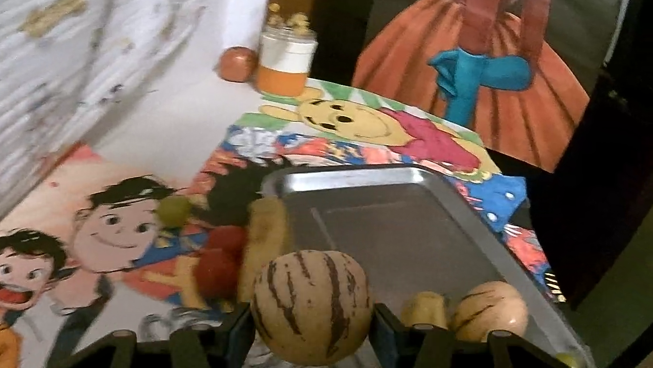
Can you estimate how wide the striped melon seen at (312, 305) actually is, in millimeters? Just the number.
47

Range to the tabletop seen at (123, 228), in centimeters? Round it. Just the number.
25

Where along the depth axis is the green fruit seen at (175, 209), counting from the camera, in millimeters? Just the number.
260

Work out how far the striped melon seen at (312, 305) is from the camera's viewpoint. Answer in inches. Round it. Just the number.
5

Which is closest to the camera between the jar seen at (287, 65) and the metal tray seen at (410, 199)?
metal tray

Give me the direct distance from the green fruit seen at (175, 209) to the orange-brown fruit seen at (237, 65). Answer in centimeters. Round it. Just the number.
37

